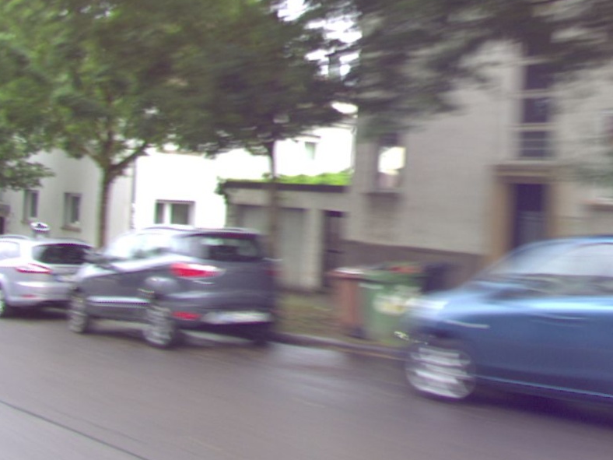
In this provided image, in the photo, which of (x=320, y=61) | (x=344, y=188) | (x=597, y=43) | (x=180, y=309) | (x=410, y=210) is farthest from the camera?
(x=344, y=188)

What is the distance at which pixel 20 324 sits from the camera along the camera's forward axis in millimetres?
15173

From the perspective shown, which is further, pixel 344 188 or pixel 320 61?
pixel 344 188

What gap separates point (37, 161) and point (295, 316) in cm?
2120

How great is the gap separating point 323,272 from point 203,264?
8034 millimetres

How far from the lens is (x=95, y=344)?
11765 mm

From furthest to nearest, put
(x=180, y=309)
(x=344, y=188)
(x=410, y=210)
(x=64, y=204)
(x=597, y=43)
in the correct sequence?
(x=64, y=204)
(x=344, y=188)
(x=410, y=210)
(x=180, y=309)
(x=597, y=43)

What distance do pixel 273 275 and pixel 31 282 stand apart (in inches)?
224

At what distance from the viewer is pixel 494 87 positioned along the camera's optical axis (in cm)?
1417

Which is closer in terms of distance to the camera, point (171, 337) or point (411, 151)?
point (171, 337)

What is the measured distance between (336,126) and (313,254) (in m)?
5.81

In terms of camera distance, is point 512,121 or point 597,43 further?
point 512,121

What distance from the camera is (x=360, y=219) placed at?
17.2 meters

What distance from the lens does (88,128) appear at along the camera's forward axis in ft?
64.2

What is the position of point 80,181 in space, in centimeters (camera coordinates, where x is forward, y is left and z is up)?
(2898, 759, 164)

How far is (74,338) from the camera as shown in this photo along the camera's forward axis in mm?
12532

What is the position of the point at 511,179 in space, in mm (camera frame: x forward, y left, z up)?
(13796, -3731, 903)

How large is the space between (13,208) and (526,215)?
25.1 metres

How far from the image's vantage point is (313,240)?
18.7 metres

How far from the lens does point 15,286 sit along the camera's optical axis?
15.2 meters

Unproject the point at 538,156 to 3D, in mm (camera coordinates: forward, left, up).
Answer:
(15485, -4782, 1465)

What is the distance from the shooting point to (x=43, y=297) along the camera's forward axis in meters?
15.1

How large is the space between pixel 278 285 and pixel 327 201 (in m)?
7.10
